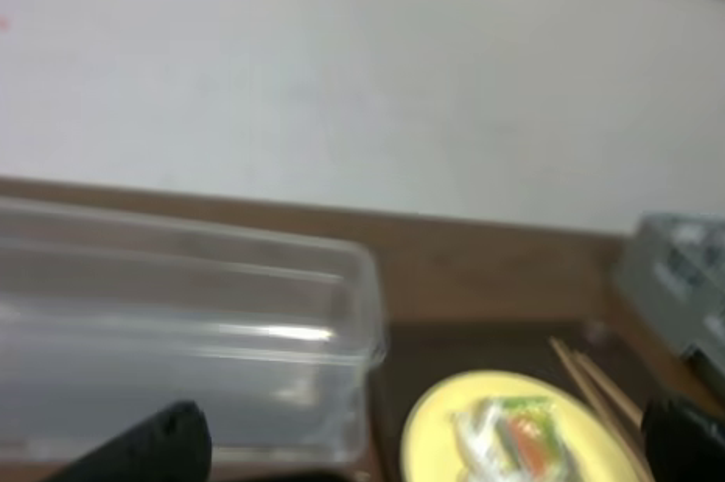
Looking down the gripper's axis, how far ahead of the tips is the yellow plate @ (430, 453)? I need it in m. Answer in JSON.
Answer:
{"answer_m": 0.200}
